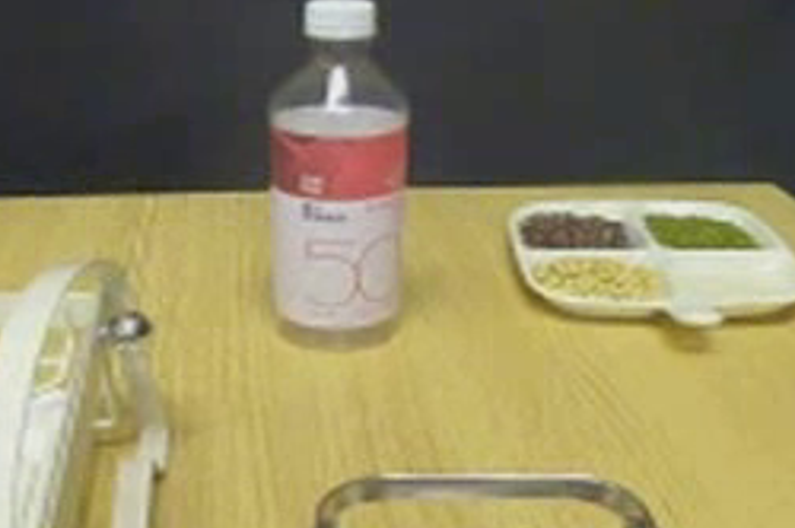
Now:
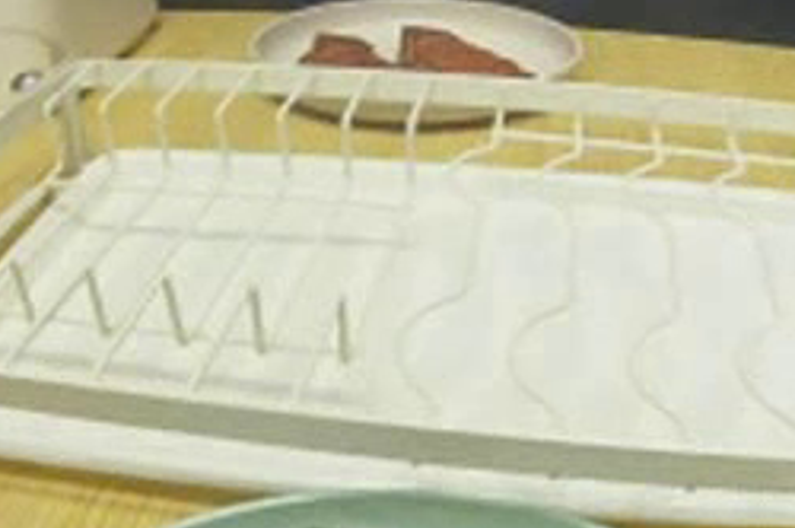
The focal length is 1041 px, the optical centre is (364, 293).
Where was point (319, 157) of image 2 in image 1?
out of view
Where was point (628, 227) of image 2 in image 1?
out of view
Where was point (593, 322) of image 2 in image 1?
out of view
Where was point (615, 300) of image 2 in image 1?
out of view
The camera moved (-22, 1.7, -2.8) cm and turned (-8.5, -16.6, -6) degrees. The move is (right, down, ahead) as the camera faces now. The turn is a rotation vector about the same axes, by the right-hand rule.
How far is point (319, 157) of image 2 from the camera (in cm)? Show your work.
In image 1: out of view, so can't triangulate
Estimated depth ≈ 51.4 cm
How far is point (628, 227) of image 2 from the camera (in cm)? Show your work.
In image 1: out of view, so can't triangulate
Estimated depth ≈ 46.4 cm
